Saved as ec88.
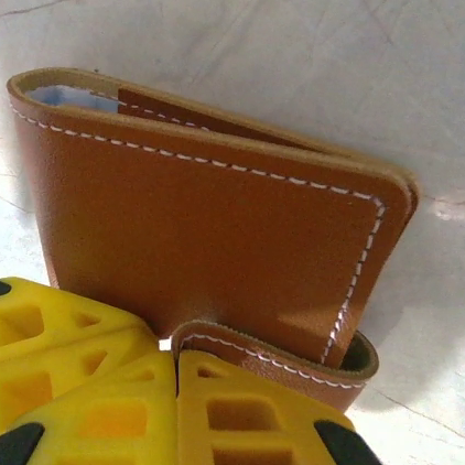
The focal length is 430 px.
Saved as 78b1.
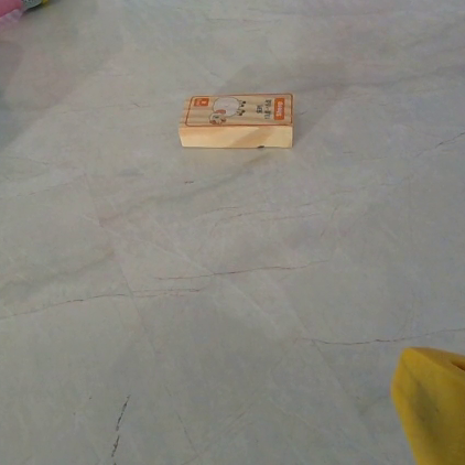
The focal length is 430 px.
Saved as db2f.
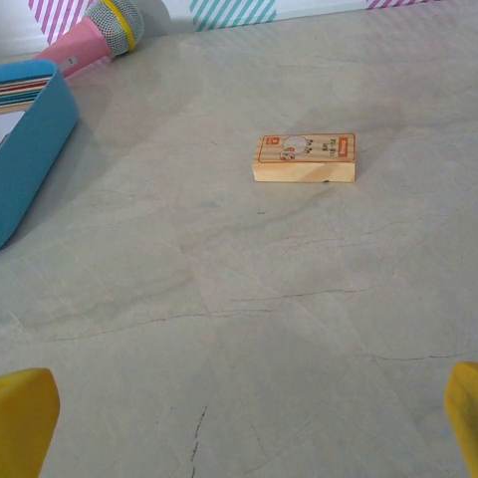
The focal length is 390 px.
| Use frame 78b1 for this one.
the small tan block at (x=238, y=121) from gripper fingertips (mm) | 164 |
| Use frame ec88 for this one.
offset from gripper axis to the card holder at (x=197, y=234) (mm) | right 4, then up 34 |
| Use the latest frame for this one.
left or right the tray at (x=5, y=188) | left |
